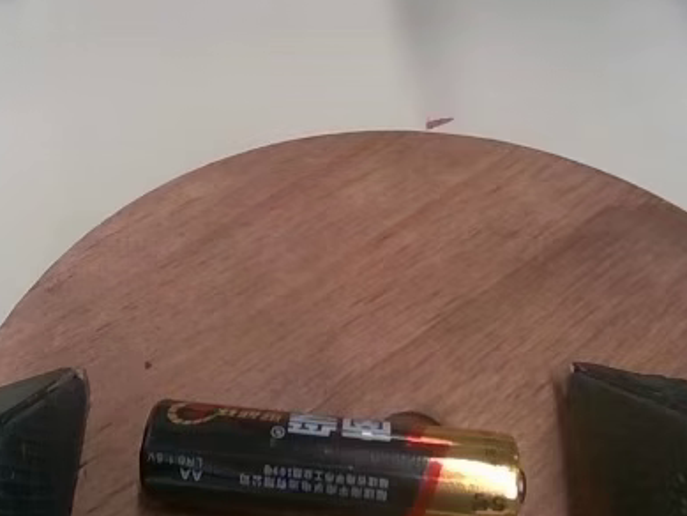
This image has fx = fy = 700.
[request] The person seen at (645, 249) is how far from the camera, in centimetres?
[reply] I can't see the person here.
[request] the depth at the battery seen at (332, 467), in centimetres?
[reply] It's roughly 8.5 centimeters from the lens.
